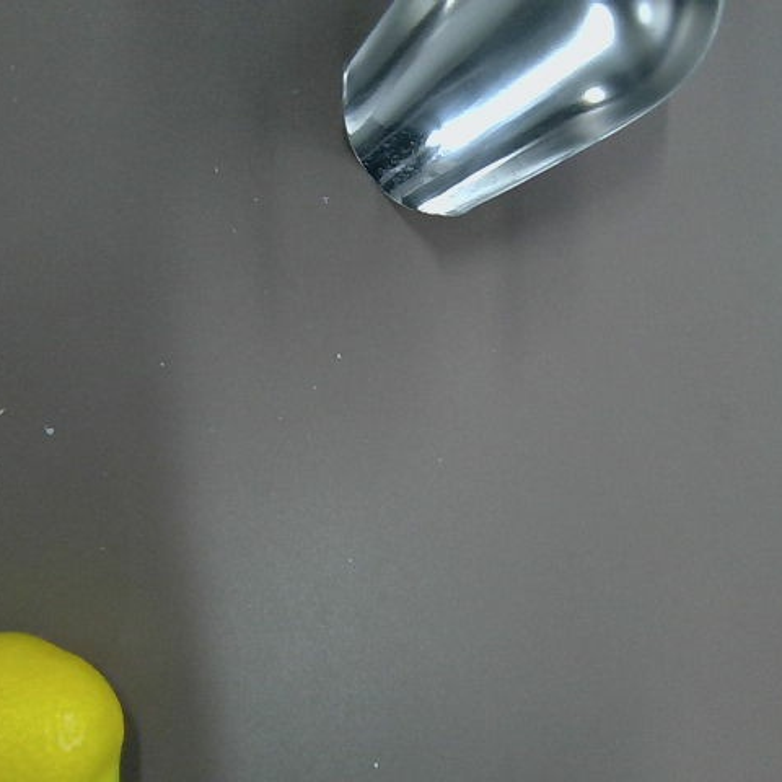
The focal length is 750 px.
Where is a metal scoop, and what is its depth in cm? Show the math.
Position in the image: (528, 92)
Endpoints: (342, 108), (654, 108)
Size in the image = 654 - 342 = 312 px
Physical size ≈ 11.7 cm
Depth = focal length · physical size / size in the image = 750 · 11.7 / 312 = 28.1 cm
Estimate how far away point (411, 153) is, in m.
0.29
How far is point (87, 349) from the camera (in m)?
0.30
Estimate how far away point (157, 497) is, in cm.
31.0
